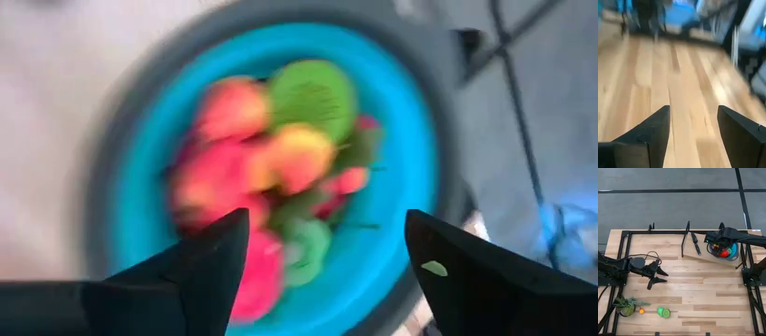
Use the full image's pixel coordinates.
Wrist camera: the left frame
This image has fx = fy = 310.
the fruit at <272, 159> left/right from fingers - left by 2.3 cm
